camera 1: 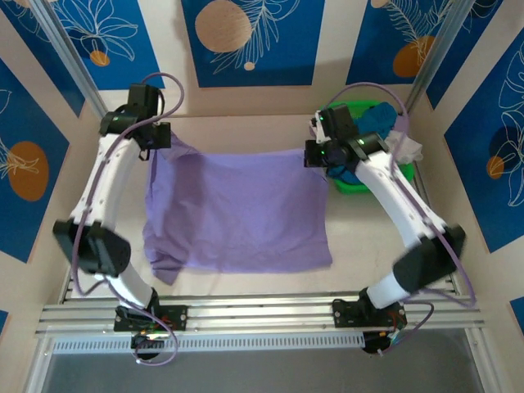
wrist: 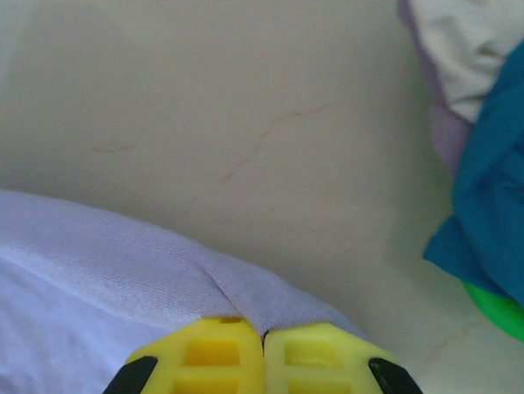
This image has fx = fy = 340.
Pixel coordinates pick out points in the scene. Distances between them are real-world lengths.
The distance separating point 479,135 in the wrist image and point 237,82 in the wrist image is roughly 26.1cm.
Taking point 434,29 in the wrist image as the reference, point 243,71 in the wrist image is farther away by 17.7cm.
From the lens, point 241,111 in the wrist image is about 37.8cm away.
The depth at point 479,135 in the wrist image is 19.8cm.
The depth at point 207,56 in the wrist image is 40.1cm.
